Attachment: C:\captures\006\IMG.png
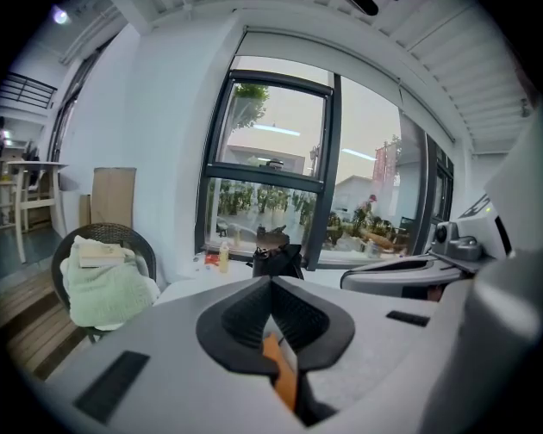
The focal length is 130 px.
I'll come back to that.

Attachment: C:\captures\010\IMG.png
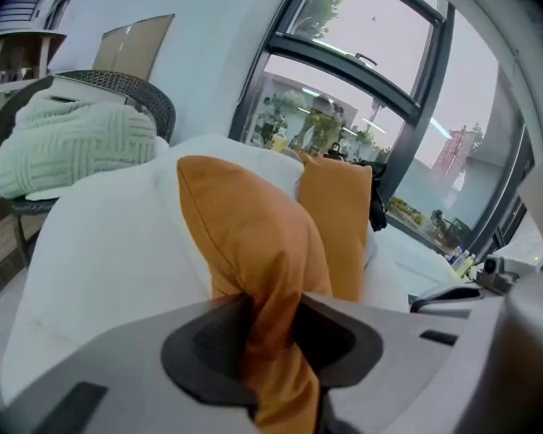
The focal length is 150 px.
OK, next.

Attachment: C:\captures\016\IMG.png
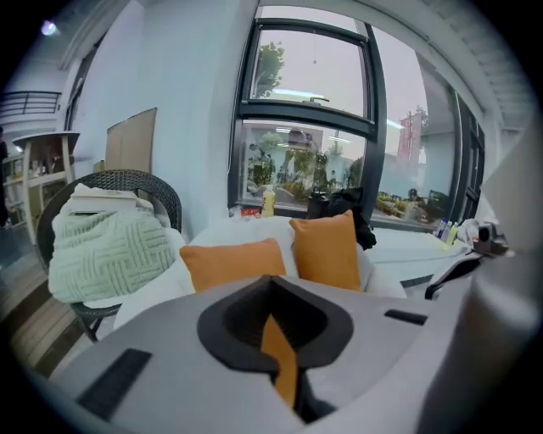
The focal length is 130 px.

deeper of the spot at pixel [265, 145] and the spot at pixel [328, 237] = The spot at pixel [265, 145]
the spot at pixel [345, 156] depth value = 0.78m
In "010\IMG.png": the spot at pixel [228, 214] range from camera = 0.10m
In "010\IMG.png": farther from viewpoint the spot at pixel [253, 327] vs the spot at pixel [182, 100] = The spot at pixel [182, 100]
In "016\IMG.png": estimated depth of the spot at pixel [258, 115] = 0.68m
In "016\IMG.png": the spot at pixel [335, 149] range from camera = 0.77m
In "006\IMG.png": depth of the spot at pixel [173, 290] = 0.42m
